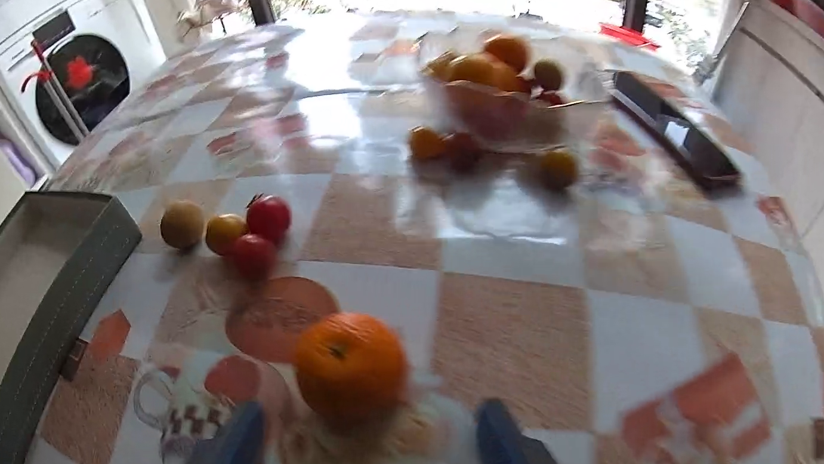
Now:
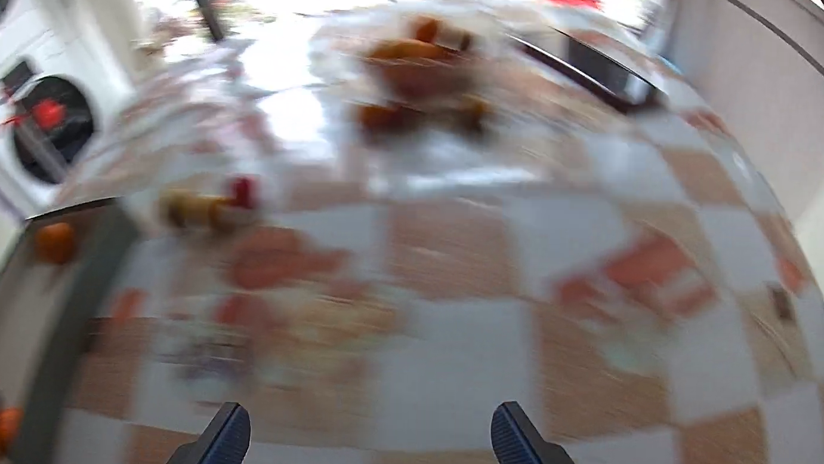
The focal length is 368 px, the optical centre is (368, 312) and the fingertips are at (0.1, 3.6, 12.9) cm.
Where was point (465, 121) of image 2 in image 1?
[539, 173]
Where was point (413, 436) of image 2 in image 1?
out of view
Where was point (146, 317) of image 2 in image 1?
[132, 358]
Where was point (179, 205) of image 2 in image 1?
[189, 221]
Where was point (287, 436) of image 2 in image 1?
out of view
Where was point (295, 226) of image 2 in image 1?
[322, 277]
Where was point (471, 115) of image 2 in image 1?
[546, 167]
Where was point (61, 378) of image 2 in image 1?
[36, 399]
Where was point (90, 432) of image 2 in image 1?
out of view
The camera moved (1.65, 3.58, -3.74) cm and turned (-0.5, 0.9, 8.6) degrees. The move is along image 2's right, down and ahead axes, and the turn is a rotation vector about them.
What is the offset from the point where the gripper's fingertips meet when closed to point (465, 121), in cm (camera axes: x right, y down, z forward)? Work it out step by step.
Match in image 1: (539, 173)
Lens distortion: too large to triangulate
Estimated depth ≈ 21.1 cm
Right of the camera ≈ 6.3 cm
Down from the camera ≈ -12.5 cm
From the fingertips = (right, down, depth) - fingertips = (6.3, -12.5, 21.1) - (0.1, 3.6, 12.9) = (6.2, -16.1, 8.2) cm
Between the fingers? no
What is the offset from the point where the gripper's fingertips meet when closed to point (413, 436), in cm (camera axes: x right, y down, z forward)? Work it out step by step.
Match in image 1: out of view, so can't triangulate
Estimated depth ≈ 13.5 cm
Right of the camera ≈ 1.7 cm
Down from the camera ≈ 4.8 cm
From the fingertips = (right, down, depth) - fingertips = (1.7, 4.8, 13.5) - (0.1, 3.6, 12.9) = (1.6, 1.2, 0.6) cm
Between the fingers? maybe
